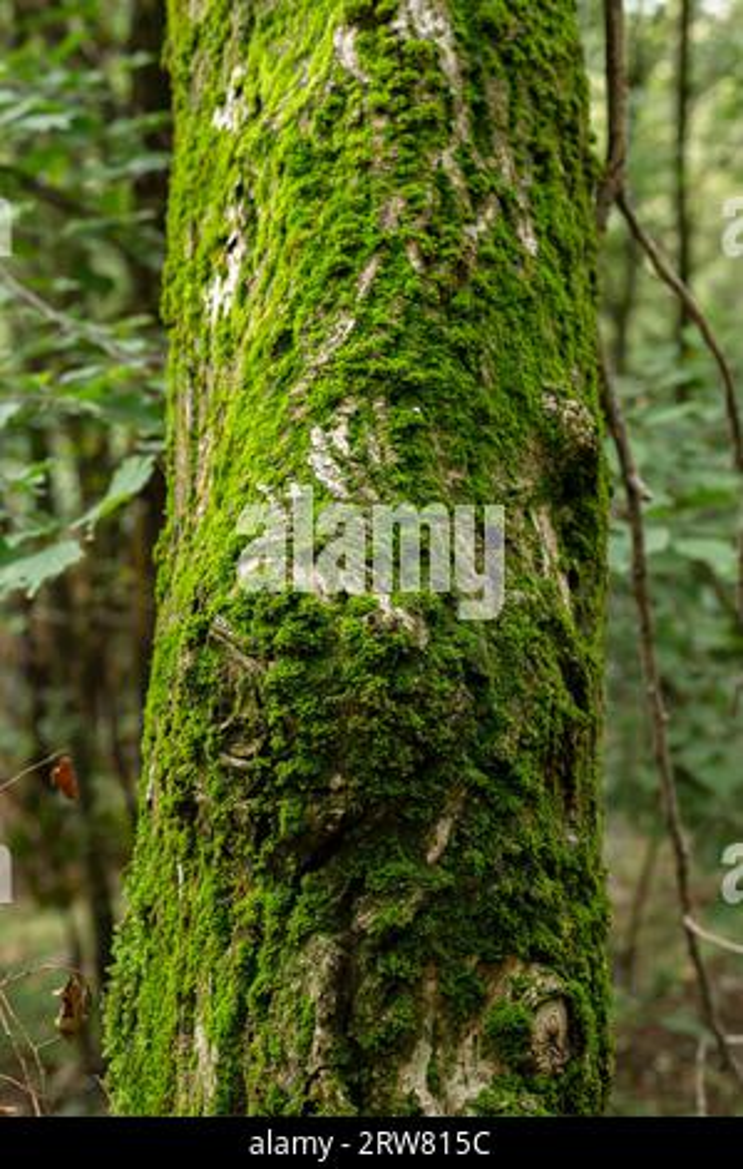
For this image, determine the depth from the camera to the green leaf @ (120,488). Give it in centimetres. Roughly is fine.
138
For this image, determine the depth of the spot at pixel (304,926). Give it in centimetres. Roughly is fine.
88
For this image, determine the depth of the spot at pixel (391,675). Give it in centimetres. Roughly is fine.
89
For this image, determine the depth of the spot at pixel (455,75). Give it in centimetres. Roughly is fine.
101
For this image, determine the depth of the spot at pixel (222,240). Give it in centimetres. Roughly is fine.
107
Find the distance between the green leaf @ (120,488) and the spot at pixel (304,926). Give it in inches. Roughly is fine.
23
